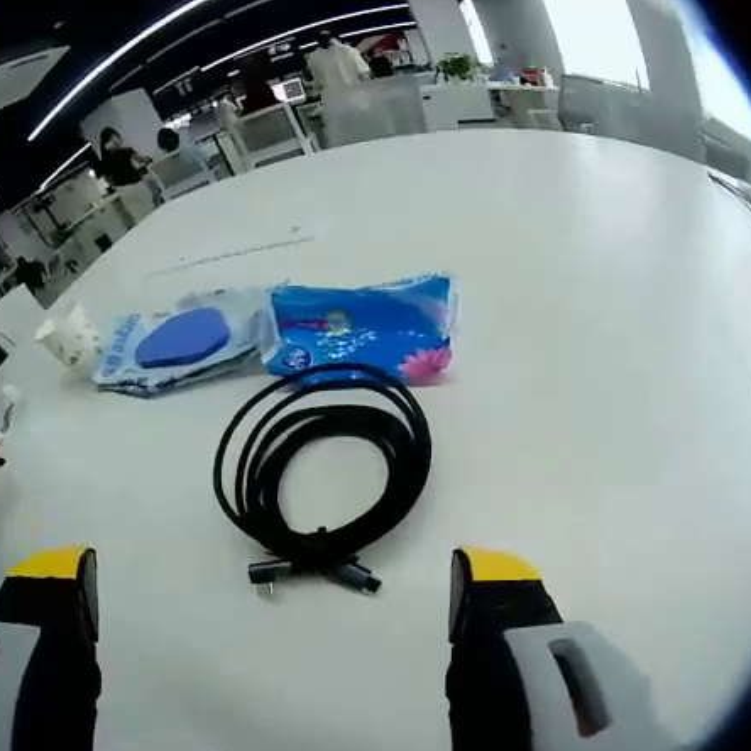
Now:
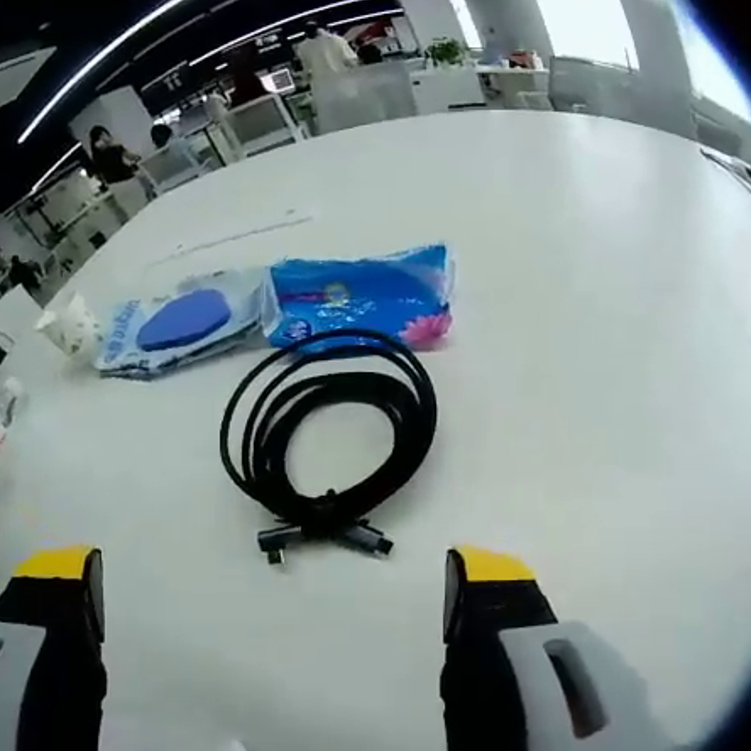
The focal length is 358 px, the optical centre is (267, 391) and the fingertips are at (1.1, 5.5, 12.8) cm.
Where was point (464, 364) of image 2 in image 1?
[462, 401]
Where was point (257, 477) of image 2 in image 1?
[250, 511]
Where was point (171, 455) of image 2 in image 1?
[166, 478]
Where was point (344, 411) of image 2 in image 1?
[338, 445]
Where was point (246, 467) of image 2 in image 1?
[239, 500]
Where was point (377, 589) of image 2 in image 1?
[365, 624]
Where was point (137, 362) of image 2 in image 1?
[135, 379]
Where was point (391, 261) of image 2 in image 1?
[394, 291]
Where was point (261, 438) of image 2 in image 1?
[254, 470]
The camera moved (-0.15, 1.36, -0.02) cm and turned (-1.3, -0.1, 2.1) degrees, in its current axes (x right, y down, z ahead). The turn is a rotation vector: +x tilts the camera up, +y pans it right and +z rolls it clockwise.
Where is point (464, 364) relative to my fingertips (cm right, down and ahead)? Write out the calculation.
Same point in image 1: (462, 401)
Lens distortion: too large to triangulate
Depth by eye ≈ 19.0 cm
Right of the camera ≈ 11.7 cm
Down from the camera ≈ -1.6 cm
Offset = (right, down, depth) - fingertips = (11.7, -1.6, 19.0) - (1.1, 5.5, 12.8) = (10.6, -7.1, 6.2) cm
Is that point where the fingertips would close? no
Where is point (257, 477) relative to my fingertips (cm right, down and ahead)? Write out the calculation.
Same point in image 1: (250, 511)
Lens distortion: too large to triangulate
Depth by eye ≈ 18.7 cm
Right of the camera = (x - centre x) × depth / focal length = (257 - 267) × 18.7 / 358 = -0.5 cm
Down from the camera = (y - centre y) × depth / focal length = (477 - 391) × 18.7 / 358 = 4.5 cm
Offset = (right, down, depth) - fingertips = (-0.5, 4.5, 18.7) - (1.1, 5.5, 12.8) = (-1.6, -1.0, 5.9) cm
Is that point where the fingertips would close? no
